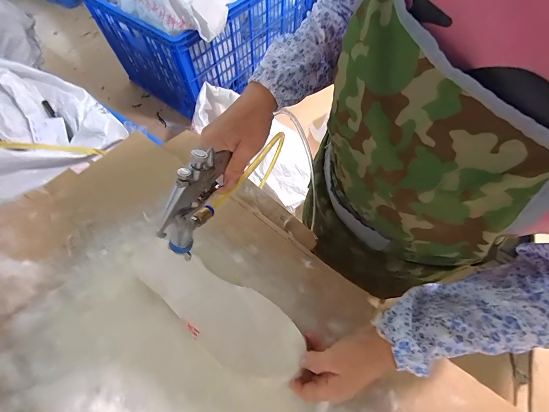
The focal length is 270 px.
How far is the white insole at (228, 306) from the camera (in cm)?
36.8
